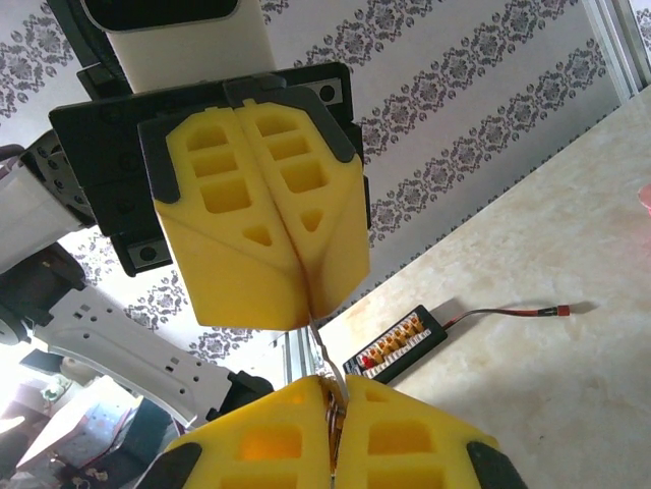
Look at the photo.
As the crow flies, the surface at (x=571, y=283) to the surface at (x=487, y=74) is 0.398 metres.
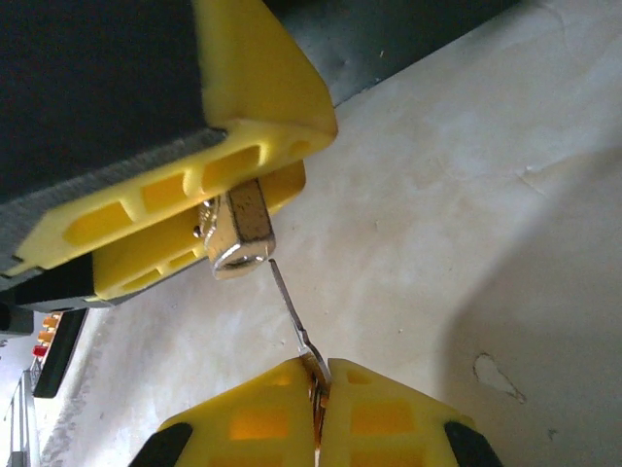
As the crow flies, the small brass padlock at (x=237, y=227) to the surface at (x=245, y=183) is 0.009 metres.
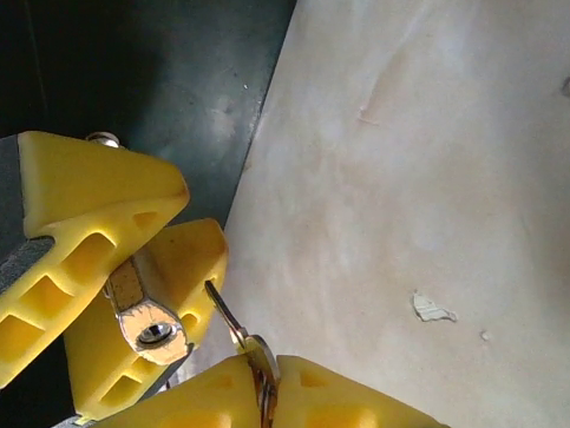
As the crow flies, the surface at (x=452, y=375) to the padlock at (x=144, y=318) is 0.066 metres.
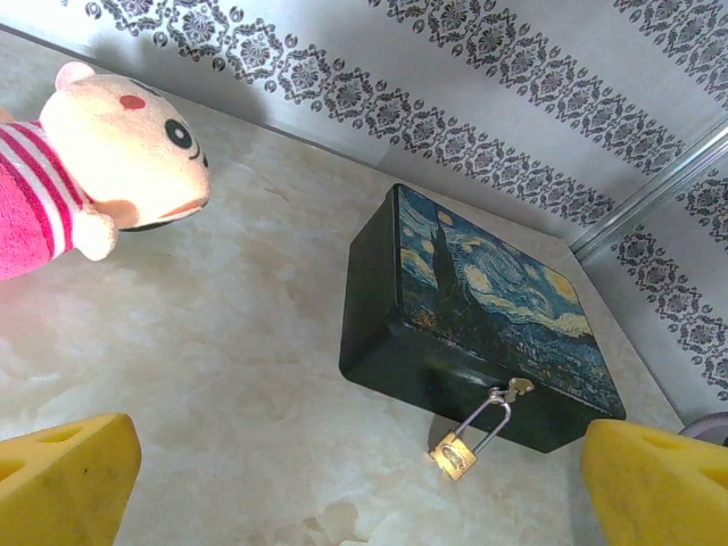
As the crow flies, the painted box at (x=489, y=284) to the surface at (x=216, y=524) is 0.280 metres.
